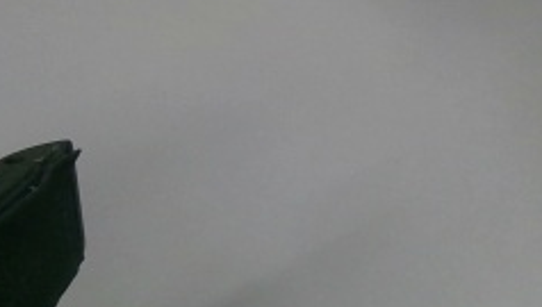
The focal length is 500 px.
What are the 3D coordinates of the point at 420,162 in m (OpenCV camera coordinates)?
(0.057, 0.003, 0.189)

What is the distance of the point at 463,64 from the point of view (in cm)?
23.3

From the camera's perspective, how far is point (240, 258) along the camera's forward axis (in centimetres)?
15.5

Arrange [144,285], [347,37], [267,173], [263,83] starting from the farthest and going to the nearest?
[347,37]
[263,83]
[267,173]
[144,285]

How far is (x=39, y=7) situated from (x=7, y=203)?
0.18 m

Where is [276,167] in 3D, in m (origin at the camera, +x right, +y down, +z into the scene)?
(0.002, 0.005, 0.180)

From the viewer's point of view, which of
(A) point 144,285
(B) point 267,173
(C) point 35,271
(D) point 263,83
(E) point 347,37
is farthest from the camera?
(E) point 347,37

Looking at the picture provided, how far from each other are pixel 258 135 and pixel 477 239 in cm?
8.5

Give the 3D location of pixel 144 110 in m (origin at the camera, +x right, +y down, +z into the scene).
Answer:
(-0.049, -0.017, 0.190)

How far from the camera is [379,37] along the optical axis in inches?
9.42

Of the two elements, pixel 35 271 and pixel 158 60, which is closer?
pixel 35 271

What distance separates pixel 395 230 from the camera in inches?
6.62

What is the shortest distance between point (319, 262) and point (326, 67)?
0.10 m

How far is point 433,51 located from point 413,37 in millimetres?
13

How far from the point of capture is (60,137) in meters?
0.18

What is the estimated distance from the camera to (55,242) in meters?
0.08

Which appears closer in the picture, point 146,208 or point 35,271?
point 35,271

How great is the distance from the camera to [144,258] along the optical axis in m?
0.15

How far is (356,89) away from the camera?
21.2cm

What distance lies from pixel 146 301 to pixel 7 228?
0.272ft

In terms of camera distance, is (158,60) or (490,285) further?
(158,60)

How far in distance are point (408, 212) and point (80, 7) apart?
6.73 inches

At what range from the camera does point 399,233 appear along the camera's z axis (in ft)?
0.55
